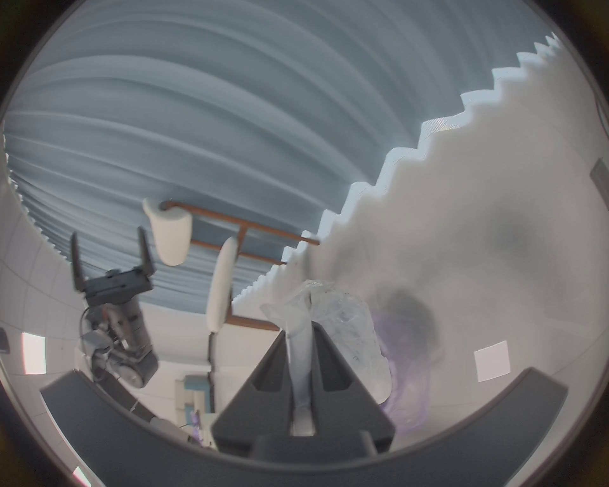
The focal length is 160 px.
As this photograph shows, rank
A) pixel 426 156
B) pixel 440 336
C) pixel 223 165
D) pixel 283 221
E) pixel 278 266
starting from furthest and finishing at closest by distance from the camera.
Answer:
1. pixel 278 266
2. pixel 283 221
3. pixel 223 165
4. pixel 426 156
5. pixel 440 336

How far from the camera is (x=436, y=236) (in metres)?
0.393

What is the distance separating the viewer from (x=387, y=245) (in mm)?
533

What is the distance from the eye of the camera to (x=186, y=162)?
496 millimetres

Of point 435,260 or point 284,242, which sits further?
point 284,242

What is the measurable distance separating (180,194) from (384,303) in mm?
876

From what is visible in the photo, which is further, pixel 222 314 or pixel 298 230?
pixel 298 230

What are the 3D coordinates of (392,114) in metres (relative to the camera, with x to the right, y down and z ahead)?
(0.261, -0.382, 0.374)

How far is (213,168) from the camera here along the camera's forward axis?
54.9cm

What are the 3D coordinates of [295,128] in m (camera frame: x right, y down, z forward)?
(-0.025, -0.329, 0.411)

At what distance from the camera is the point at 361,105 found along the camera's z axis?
15.60 inches

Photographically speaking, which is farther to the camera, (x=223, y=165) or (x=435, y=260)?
(x=223, y=165)

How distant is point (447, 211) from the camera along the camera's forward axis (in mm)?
375

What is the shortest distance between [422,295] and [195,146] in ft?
2.654

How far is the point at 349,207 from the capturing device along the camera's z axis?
0.738 metres

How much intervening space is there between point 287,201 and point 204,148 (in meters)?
0.401

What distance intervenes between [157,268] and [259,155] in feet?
4.499

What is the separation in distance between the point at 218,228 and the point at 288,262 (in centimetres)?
48.8

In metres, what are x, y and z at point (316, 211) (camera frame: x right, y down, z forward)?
(0.058, -0.160, 0.812)

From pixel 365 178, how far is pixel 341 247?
12.15 inches

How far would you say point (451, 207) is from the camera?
1.208 ft

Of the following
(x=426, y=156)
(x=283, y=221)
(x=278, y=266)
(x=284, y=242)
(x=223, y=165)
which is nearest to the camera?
(x=426, y=156)

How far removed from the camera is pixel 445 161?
0.394 metres
